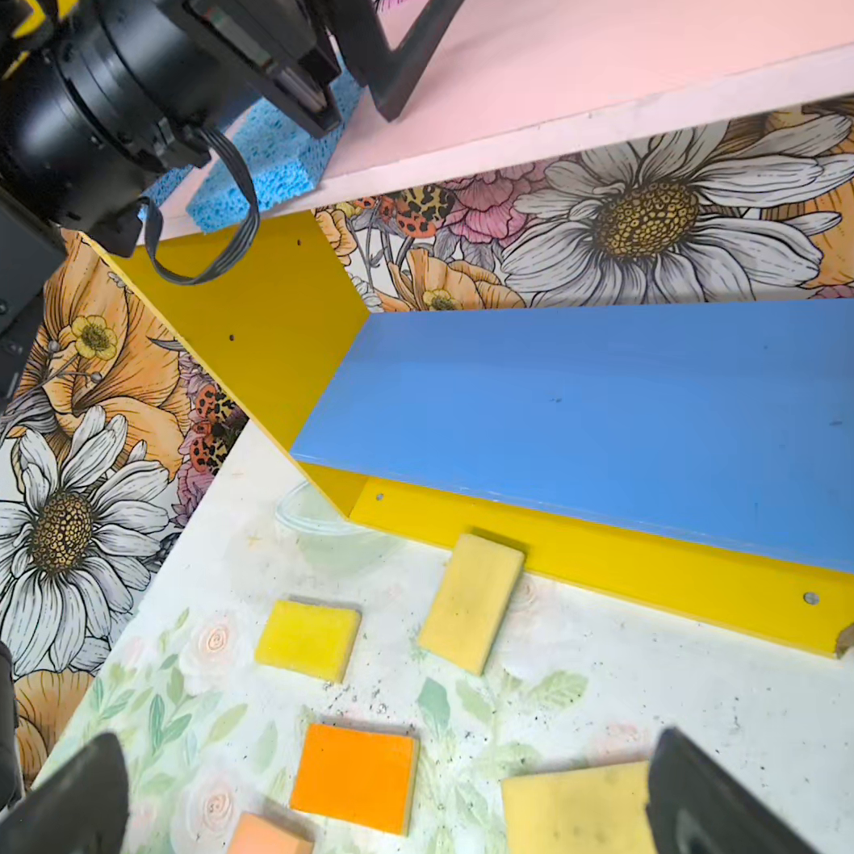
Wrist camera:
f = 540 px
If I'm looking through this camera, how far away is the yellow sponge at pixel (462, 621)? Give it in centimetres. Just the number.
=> 51.8
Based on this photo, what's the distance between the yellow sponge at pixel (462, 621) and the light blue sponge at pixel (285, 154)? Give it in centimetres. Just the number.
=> 40.3
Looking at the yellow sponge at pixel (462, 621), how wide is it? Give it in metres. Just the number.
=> 0.065
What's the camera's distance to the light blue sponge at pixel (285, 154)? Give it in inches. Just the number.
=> 10.4
